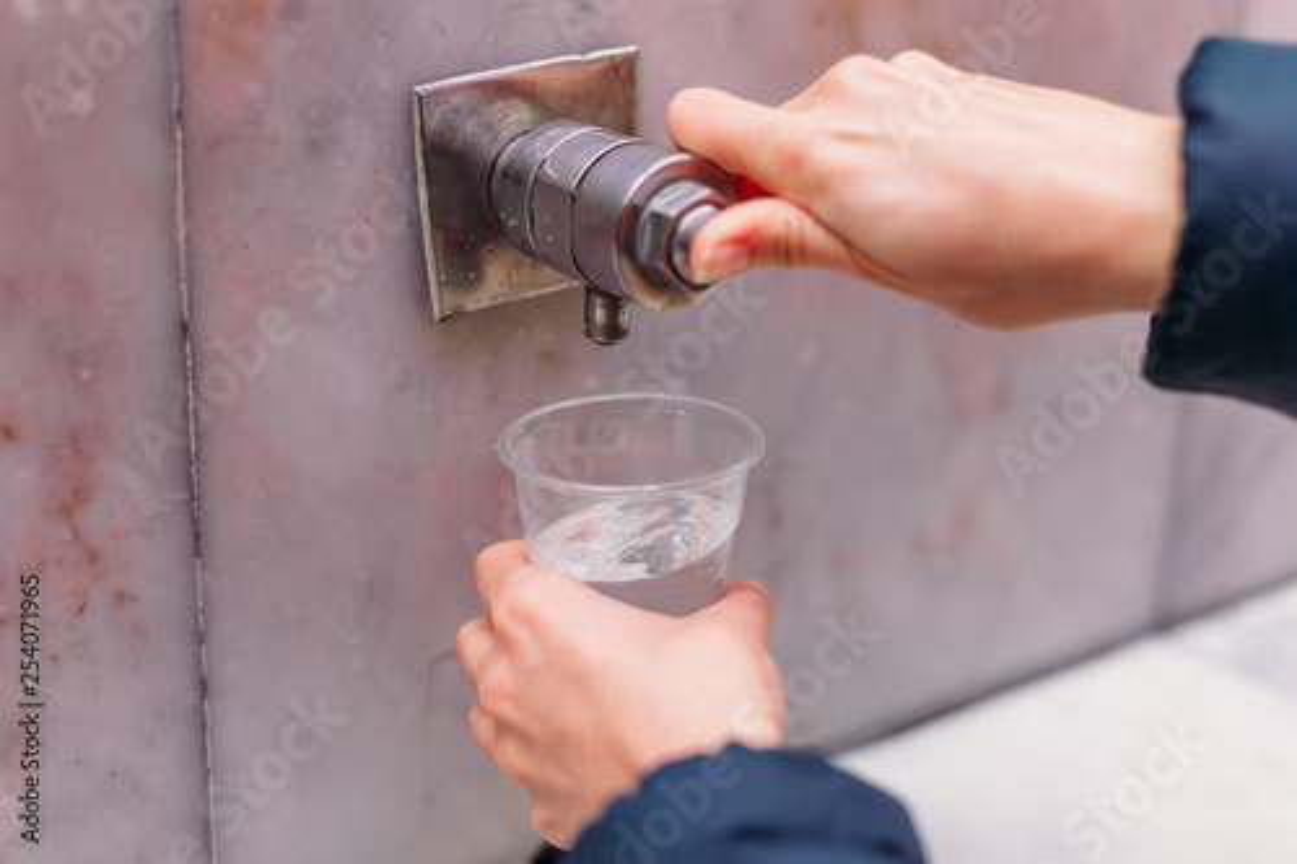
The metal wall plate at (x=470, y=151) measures 8.0 centimeters across.
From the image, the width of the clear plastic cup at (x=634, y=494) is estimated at 6.8 centimeters.
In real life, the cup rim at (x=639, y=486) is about 7.3 centimeters long.
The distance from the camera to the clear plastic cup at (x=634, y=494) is 55.7 centimeters.
